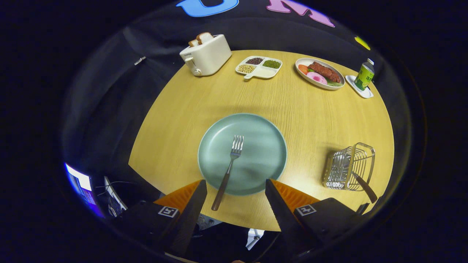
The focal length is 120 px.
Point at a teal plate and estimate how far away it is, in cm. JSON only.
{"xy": [263, 160], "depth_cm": 25.3}
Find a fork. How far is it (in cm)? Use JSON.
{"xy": [229, 168], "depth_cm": 25.6}
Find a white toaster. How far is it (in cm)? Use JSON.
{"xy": [206, 55], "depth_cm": 33.3}
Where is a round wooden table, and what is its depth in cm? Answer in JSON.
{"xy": [189, 110], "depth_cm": 36.8}
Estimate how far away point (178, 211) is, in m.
0.066
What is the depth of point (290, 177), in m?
0.231
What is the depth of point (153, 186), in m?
0.288
